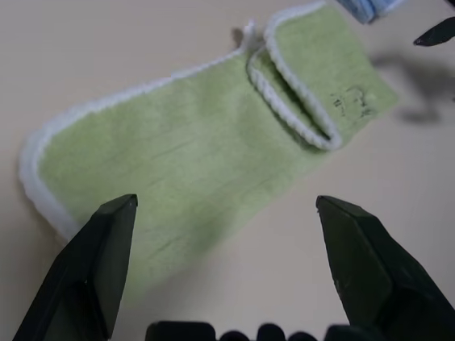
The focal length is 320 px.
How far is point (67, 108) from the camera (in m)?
0.208
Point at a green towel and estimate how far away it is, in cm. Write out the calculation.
Position in the image: (194, 141)
Endpoints: (165, 78), (256, 211)
Size in pixels = √((256 - 165)² + (211 - 78)²) = 161 px
Real size ≈ 12.2 cm
Depth = focal length · real size / size in pixels = 320 · 12.2 / 161 = 24.2 cm
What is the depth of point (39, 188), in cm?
18.1
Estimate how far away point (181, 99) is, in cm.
24.2
